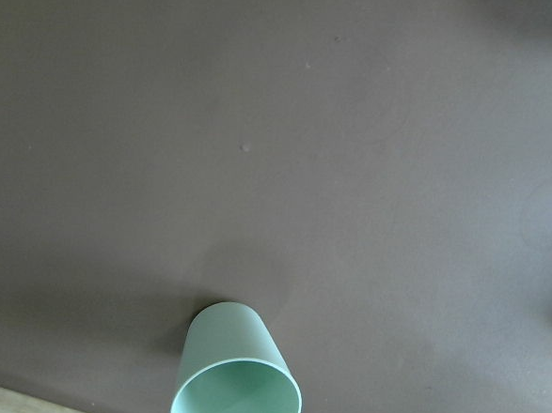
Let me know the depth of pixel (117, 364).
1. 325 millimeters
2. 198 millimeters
1

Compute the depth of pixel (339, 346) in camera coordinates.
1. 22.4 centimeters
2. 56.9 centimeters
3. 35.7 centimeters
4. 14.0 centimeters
3

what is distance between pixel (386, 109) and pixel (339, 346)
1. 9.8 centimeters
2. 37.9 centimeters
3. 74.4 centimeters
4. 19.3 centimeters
4

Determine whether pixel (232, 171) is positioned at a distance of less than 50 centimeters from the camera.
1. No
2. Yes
2

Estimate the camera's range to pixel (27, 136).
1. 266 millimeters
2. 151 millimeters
1

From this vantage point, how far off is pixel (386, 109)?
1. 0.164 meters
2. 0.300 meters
2

